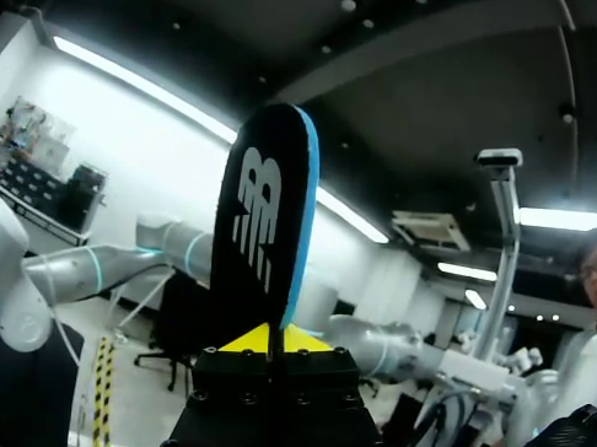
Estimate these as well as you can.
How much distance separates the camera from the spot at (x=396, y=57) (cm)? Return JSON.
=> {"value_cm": 153.5}
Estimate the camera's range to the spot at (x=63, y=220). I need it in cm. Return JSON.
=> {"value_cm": 178.7}
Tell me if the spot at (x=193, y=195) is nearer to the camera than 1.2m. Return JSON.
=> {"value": false}
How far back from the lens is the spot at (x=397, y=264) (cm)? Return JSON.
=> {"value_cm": 456.0}
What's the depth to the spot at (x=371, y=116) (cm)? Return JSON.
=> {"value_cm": 279.4}
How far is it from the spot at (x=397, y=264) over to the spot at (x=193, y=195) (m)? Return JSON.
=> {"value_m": 3.677}
